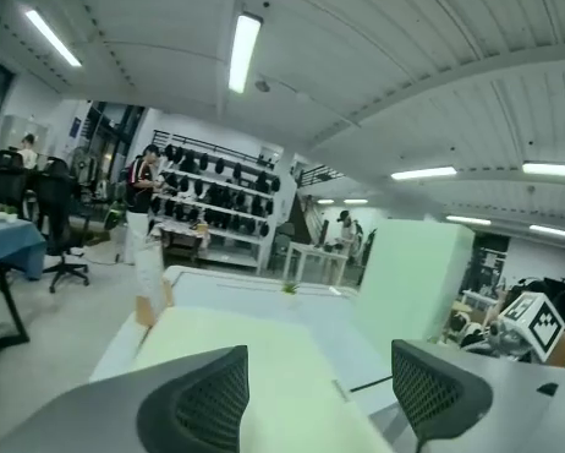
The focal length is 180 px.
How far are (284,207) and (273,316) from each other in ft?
18.279

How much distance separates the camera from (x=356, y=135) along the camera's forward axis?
9.815ft

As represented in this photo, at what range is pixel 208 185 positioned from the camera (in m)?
3.076

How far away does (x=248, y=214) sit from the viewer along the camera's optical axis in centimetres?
325.9

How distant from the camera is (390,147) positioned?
9.562 feet

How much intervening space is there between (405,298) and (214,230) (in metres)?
3.056

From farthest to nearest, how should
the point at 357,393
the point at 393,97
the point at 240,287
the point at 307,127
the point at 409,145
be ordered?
the point at 307,127 > the point at 409,145 > the point at 393,97 > the point at 240,287 > the point at 357,393

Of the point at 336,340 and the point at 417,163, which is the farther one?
the point at 417,163

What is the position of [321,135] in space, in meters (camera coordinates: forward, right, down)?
(3.425, 0.689, -1.778)

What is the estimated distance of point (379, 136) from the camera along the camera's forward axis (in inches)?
108.05

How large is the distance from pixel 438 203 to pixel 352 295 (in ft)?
16.449

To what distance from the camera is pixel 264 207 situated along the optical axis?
133.01 inches

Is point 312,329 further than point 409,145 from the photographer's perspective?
No

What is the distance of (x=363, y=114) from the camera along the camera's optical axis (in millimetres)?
2262

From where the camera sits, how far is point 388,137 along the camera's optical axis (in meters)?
2.677

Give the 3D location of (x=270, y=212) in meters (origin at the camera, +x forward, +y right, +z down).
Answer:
(3.291, -0.204, -0.248)

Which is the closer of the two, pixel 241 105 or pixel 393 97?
pixel 393 97

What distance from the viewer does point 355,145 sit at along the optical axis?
10.989ft

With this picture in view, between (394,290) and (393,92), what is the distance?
8.078ft

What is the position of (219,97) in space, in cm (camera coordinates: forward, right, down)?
(273.0, -104.5, -205.9)

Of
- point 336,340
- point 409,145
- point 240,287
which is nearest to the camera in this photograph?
point 336,340

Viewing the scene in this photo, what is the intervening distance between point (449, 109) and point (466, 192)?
2582 millimetres

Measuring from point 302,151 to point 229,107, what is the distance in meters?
1.677
